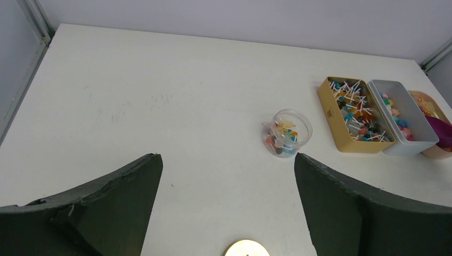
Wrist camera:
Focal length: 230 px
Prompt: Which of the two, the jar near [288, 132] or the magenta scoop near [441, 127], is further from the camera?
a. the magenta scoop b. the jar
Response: a. the magenta scoop

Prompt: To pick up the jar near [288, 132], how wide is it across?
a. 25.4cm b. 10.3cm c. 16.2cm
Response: b. 10.3cm

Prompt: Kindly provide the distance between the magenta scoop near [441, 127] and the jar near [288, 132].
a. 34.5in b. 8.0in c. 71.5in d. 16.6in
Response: d. 16.6in

